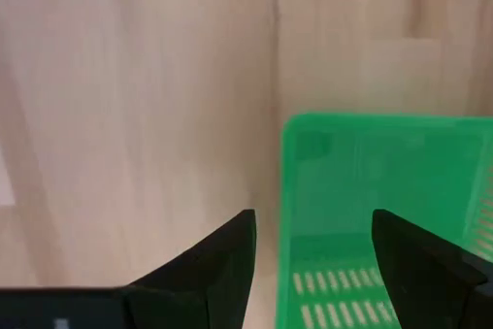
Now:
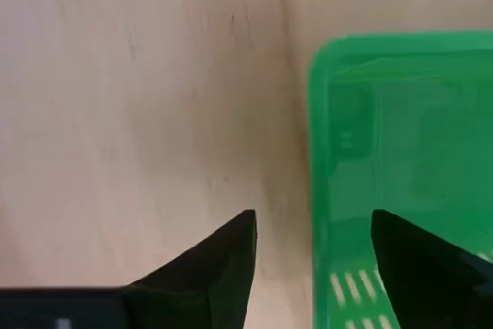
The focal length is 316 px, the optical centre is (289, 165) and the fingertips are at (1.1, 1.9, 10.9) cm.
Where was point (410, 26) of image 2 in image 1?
[360, 96]
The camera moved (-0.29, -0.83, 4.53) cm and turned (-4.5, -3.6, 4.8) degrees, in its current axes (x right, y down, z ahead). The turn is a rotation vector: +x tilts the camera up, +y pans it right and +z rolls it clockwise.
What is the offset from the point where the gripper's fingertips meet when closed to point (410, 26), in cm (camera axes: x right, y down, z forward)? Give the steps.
Match in image 1: (360, 96)
Lens distortion: too large to triangulate
Estimated depth ≈ 11.4 cm
Right of the camera = (x − centre x) × depth / focal length = (410 − 289) × 11.4 / 316 = 4.4 cm
Down from the camera = (y − centre y) × depth / focal length = (26 − 165) × 11.4 / 316 = -5.0 cm
From the fingertips = (right, down, depth) − fingertips = (4.4, -5.0, 11.4) − (1.1, 1.9, 10.9) = (3.3, -6.9, 0.5) cm
Between the fingers? no
